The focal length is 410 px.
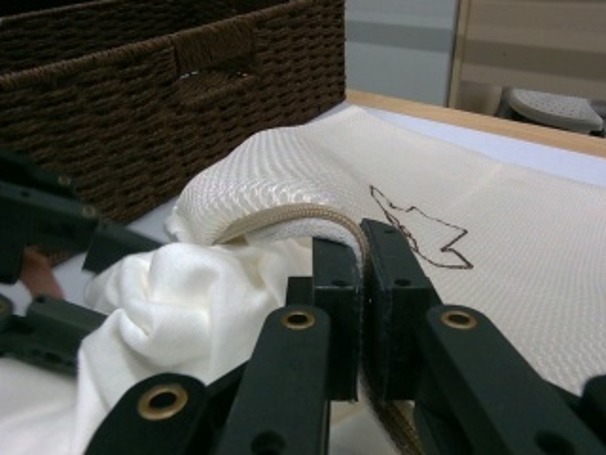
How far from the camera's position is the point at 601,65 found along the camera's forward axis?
43.29 inches

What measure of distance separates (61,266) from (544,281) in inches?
12.07

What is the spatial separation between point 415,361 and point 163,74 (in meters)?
0.287

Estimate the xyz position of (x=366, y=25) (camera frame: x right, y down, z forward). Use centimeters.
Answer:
(23.0, -72.6, 146.8)

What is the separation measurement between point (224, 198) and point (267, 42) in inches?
10.91

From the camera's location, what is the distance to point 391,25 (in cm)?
140.9

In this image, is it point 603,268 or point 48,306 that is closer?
point 48,306

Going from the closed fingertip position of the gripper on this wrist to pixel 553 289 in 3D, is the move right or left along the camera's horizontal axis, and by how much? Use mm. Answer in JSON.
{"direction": "right", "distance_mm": 127}

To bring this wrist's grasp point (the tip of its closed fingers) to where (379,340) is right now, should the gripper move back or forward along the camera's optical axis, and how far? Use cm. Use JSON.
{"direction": "back", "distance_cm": 3.2}

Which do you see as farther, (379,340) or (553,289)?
(553,289)

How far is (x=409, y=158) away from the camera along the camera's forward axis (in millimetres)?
357

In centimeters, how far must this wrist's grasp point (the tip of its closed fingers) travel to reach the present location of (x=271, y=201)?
2.7

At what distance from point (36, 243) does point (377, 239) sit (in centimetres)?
14.2

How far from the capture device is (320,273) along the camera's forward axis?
83mm

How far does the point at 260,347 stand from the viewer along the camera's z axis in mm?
63

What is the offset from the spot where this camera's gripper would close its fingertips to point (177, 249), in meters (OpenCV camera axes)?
(-0.048, 0.000, 0.005)

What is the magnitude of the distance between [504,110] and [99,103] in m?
1.771

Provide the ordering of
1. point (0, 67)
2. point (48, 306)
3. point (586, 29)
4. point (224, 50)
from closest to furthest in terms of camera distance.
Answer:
point (48, 306) < point (224, 50) < point (0, 67) < point (586, 29)

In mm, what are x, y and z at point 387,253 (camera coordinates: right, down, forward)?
(18, 6, 89)

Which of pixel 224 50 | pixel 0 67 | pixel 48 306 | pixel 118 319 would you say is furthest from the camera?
pixel 0 67

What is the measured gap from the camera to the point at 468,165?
0.339 metres

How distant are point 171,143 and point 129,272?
0.708 ft

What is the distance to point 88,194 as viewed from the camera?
286 mm

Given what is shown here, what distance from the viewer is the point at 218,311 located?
0.105m

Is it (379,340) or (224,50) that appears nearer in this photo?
(379,340)

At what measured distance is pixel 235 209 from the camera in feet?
0.410

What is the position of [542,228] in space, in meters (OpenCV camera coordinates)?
(0.159, 0.001, 0.267)
